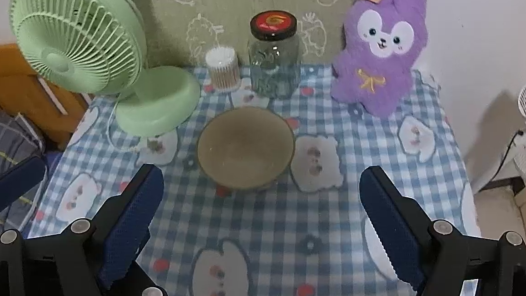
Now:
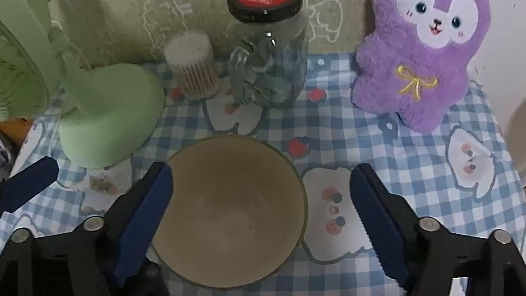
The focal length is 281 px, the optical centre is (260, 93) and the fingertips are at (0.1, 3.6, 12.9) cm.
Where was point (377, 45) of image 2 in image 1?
[345, 56]
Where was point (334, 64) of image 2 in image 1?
[321, 71]
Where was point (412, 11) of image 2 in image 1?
[367, 34]
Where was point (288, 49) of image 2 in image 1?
[288, 59]
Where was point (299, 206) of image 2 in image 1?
[289, 150]
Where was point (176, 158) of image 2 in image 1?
[211, 123]
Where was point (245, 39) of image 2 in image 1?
[260, 51]
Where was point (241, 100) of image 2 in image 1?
[256, 92]
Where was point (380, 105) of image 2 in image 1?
[348, 97]
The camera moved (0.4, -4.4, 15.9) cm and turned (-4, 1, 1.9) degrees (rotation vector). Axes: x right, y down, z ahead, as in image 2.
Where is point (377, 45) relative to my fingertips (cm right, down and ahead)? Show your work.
In image 1: (345, 56)
Lens distortion: too large to triangulate
Estimated depth ~ 27.4 cm
Right of the camera ~ 12.3 cm
Down from the camera ~ -5.1 cm
From the fingertips = (right, down, depth) - fingertips = (12.3, -5.1, 27.4) - (0.1, 3.6, 12.9) = (12.2, -8.7, 14.5) cm
Between the fingers? no
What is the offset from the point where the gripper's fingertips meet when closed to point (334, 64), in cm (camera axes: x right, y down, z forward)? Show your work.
In image 1: (321, 71)
Lens distortion: too large to triangulate
Estimated depth ~ 36.8 cm
Right of the camera ~ 10.0 cm
Down from the camera ~ -3.9 cm
From the fingertips = (right, down, depth) - fingertips = (10.0, -3.9, 36.8) - (0.1, 3.6, 12.9) = (9.9, -7.5, 23.9) cm
Between the fingers? no
